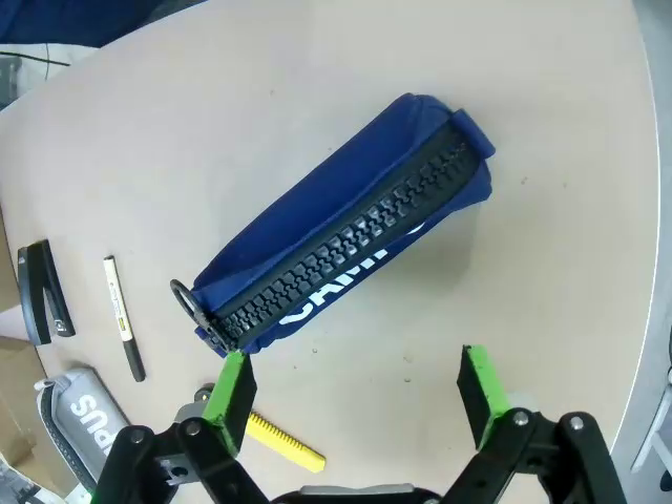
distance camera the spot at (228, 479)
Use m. 0.086 metres.
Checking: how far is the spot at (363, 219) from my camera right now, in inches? 7.3 inches.
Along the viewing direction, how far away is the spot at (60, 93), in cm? 30.7 centimetres.
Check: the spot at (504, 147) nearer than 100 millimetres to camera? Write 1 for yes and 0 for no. 0
